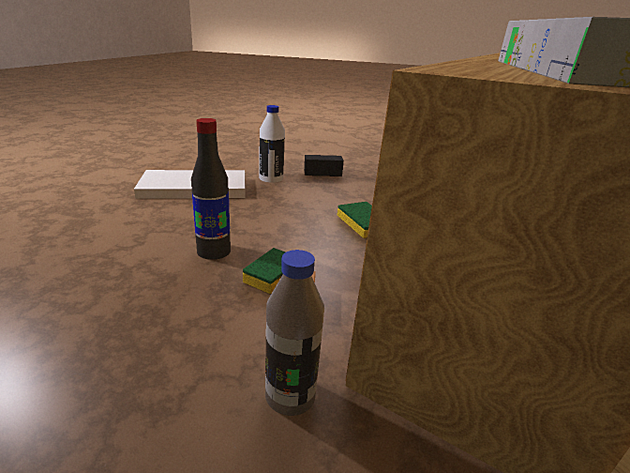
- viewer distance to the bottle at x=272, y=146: 97.7 cm
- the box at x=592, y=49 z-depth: 26.8 cm
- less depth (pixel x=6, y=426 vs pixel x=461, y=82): pixel x=461, y=82
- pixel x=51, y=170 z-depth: 99.7 cm
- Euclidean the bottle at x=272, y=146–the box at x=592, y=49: 77.1 cm
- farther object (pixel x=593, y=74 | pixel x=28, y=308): pixel x=28, y=308
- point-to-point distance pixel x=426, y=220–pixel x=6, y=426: 45.1 cm
